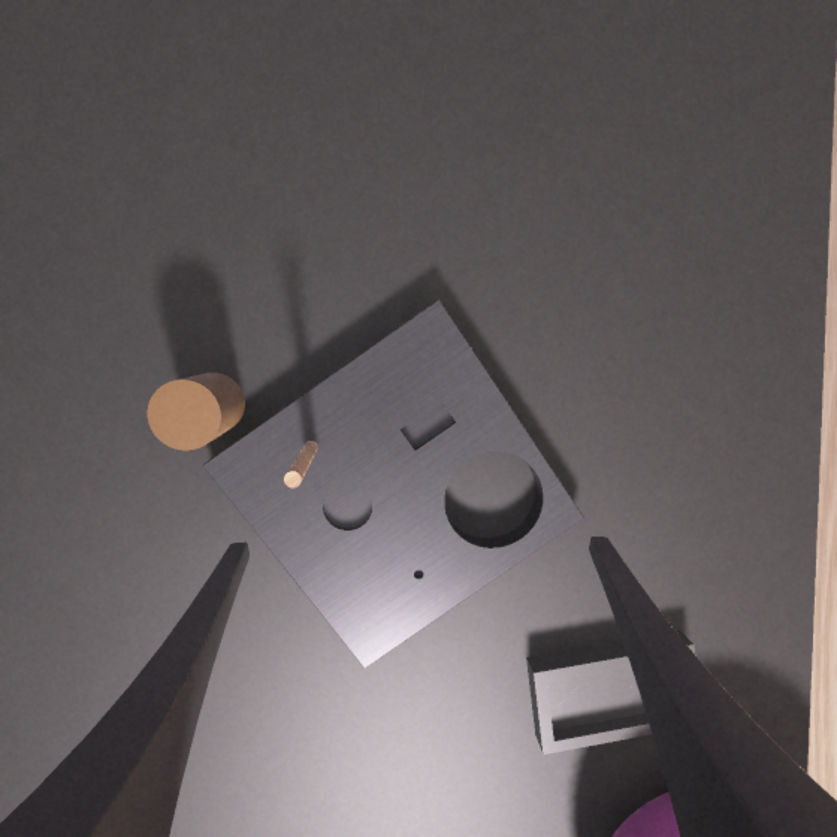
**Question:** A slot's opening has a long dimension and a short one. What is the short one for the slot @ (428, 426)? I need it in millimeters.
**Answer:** approximately 13 mm

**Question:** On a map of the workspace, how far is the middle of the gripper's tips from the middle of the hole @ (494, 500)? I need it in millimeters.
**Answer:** approximately 60 mm

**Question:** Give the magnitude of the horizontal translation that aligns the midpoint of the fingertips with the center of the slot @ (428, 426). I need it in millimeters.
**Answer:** approximately 16 mm

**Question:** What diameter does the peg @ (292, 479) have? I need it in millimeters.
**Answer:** approximately 6 mm

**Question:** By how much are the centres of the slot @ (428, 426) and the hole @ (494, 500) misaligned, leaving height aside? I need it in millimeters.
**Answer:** approximately 50 mm

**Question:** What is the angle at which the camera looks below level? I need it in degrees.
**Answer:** approximately 80 degrees

